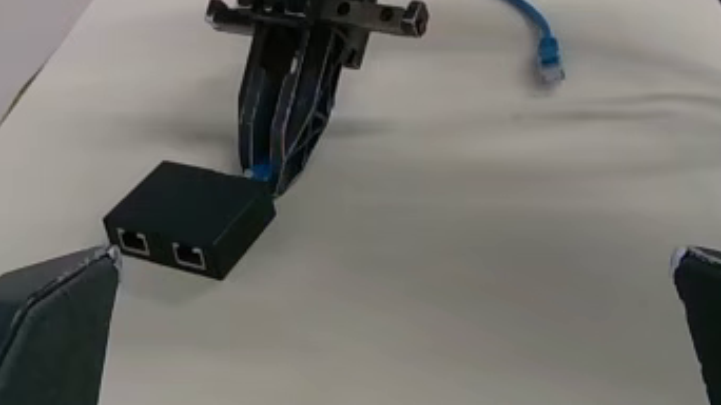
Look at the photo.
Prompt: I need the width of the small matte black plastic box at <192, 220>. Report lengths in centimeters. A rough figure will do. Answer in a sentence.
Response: The span of the small matte black plastic box at <192, 220> from edge to edge is 6 centimetres.

